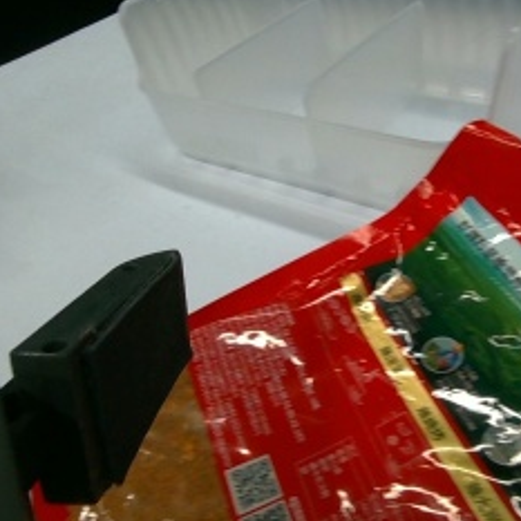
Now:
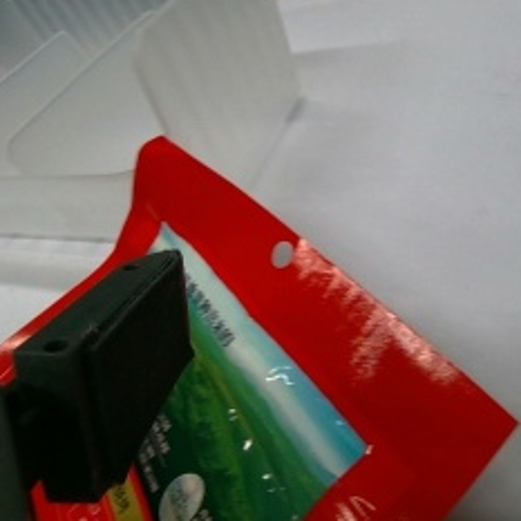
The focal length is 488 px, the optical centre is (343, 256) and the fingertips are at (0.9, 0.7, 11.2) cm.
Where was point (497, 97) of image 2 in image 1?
out of view
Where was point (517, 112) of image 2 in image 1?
out of view
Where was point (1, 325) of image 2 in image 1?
[235, 245]
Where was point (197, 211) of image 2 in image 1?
[520, 196]
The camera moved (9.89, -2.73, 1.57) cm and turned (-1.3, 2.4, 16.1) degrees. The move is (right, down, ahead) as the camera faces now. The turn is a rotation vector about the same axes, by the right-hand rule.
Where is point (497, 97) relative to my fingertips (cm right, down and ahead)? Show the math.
In image 1: out of view, so can't triangulate
Estimated depth: about 23.5 cm
Right of the camera = (x - centre x) * depth / focal length = (497 - 343) * 23.5 / 488 = 7.4 cm
Down from the camera = (y - centre y) * depth / focal length = (97 - 256) * 23.5 / 488 = -7.7 cm
From the fingertips = (right, down, depth) - fingertips = (7.4, -7.7, 23.5) - (0.9, 0.7, 11.2) = (6.5, -8.4, 12.3) cm
Between the fingers? no
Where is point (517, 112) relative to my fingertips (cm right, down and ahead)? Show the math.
In image 1: out of view, so can't triangulate
Estimated depth: about 22.3 cm
Right of the camera = (x - centre x) * depth / focal length = (517 - 343) * 22.3 / 488 = 8.0 cm
Down from the camera = (y - centre y) * depth / focal length = (112 - 256) * 22.3 / 488 = -6.6 cm
From the fingertips = (right, down, depth) - fingertips = (8.0, -6.6, 22.3) - (0.9, 0.7, 11.2) = (7.1, -7.3, 11.1) cm
Between the fingers? no
